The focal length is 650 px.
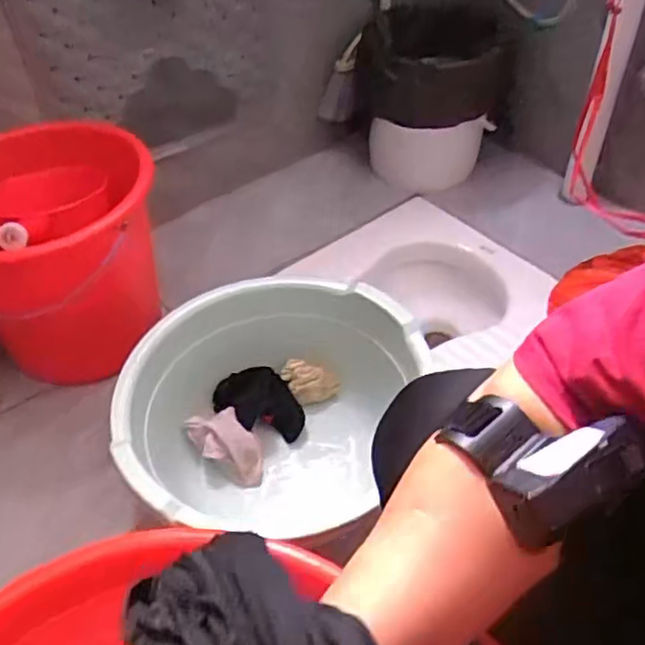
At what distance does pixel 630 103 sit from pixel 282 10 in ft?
2.04

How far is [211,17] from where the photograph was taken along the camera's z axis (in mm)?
1038

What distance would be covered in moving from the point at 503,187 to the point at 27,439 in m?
0.95

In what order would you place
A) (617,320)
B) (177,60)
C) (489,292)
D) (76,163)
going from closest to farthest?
(617,320)
(76,163)
(177,60)
(489,292)

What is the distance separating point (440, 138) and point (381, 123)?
0.369 feet

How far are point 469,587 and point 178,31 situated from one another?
0.97 meters

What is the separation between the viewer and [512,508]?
26.6 cm

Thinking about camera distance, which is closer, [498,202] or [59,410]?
[59,410]

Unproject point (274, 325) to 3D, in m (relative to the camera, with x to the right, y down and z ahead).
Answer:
(-0.067, 0.004, 0.898)

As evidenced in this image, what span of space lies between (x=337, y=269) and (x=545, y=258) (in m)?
0.37

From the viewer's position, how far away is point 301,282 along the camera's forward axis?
888mm

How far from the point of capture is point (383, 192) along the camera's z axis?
1262 millimetres

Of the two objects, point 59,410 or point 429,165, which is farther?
point 429,165

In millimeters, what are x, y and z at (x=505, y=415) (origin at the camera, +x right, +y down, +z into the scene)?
(88, 44, 312)

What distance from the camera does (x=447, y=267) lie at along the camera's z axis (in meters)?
1.20

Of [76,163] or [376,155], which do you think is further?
[376,155]

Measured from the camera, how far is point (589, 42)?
47.67 inches

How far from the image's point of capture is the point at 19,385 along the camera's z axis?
0.94 meters

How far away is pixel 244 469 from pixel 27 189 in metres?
0.49

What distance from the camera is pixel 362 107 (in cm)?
140.5

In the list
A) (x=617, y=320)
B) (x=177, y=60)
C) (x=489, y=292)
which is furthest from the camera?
(x=489, y=292)

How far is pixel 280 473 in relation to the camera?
0.85 meters

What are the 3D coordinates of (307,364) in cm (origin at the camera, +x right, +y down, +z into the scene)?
(-2.1, 5.9, 90.8)
